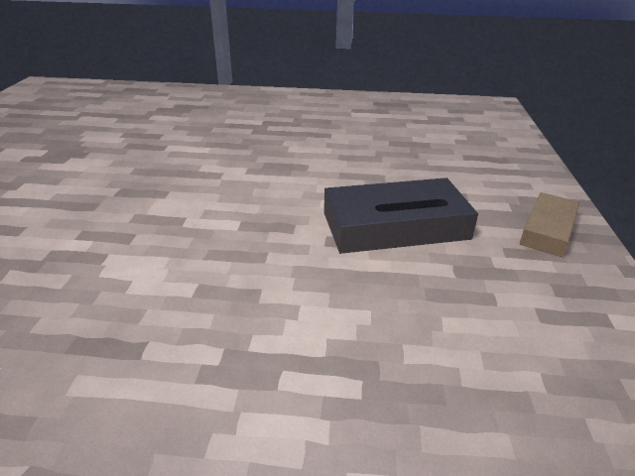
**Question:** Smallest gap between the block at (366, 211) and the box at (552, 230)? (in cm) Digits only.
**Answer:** 3.6

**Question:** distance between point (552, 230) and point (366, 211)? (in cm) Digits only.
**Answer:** 14.3

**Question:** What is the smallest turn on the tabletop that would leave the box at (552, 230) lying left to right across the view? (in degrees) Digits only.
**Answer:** 59

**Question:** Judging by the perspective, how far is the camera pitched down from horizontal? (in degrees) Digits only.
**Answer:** 35

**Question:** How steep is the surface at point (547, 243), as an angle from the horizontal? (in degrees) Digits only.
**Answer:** 90

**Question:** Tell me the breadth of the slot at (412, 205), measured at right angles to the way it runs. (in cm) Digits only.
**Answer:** 1.1

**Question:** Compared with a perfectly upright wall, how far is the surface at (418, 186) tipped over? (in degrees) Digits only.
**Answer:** 90

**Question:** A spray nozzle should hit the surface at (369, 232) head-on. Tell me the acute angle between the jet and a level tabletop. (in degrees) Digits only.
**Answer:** 0

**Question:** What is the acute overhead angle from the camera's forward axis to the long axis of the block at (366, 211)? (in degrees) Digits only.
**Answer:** 78

